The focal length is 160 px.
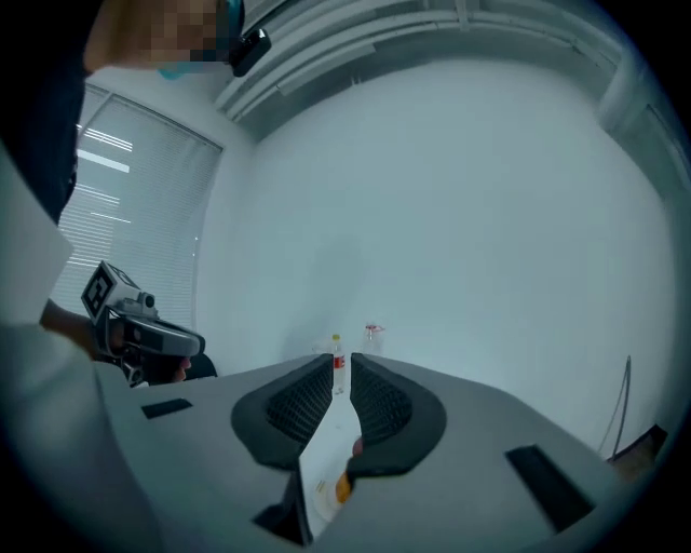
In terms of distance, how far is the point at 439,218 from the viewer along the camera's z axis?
0.57 metres

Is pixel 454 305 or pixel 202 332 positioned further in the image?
pixel 202 332

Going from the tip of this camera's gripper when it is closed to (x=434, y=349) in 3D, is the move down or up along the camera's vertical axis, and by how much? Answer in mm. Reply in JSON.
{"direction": "down", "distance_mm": 231}

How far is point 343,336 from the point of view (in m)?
0.68

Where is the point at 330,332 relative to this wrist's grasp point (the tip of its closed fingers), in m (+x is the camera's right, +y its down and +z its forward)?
(-0.058, 0.210, 0.606)

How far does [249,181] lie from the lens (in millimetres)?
1214

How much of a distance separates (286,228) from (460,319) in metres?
0.97

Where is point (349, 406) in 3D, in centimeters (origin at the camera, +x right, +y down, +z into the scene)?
(1.6, 51.5, 53.0)

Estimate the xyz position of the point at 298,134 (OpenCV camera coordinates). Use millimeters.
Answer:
(-363, -1090, 1013)

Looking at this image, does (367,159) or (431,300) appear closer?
(431,300)

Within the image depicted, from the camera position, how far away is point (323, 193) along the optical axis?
0.83 meters

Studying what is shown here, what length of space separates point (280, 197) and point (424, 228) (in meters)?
0.91

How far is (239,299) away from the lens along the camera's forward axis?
1.05 meters

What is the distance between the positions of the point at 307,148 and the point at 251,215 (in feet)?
2.12

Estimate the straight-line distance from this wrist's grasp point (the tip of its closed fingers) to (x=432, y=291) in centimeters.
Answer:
56.8

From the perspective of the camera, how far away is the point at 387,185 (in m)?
0.68

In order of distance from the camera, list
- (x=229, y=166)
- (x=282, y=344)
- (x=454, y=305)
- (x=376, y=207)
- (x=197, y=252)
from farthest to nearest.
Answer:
(x=229, y=166), (x=197, y=252), (x=282, y=344), (x=376, y=207), (x=454, y=305)

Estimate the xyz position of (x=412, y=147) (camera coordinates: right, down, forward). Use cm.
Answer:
(32.4, -60.7, 62.9)

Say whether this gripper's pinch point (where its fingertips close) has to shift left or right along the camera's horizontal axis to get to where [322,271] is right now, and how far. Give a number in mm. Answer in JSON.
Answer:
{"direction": "left", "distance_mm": 103}

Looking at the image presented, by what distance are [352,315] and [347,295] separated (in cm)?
9.2

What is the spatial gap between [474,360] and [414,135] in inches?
40.48

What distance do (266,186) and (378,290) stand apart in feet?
3.70

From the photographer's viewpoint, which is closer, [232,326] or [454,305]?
[454,305]

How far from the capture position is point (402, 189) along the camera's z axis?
0.64 m

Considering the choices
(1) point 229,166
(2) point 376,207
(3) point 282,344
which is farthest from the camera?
(1) point 229,166

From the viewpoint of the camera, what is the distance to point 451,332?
1.701 feet

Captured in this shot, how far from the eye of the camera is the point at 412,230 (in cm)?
61.4
